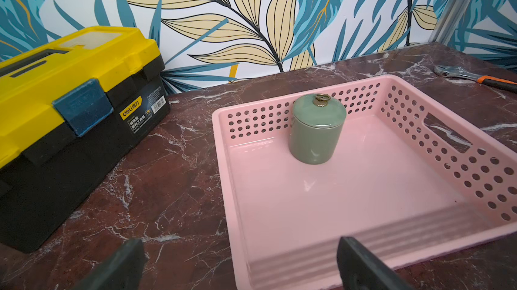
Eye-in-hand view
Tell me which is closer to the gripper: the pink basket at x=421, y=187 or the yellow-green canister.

yellow-green canister

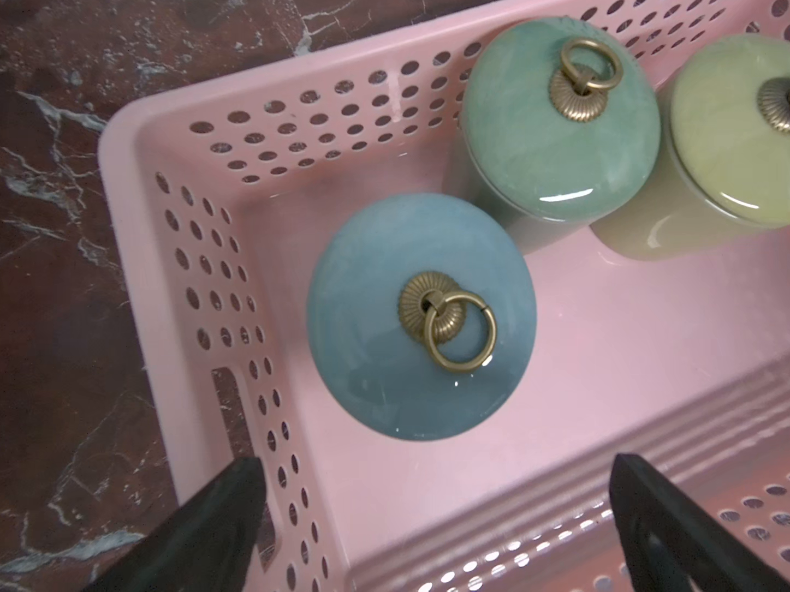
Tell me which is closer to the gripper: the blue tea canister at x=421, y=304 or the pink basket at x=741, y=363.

blue tea canister

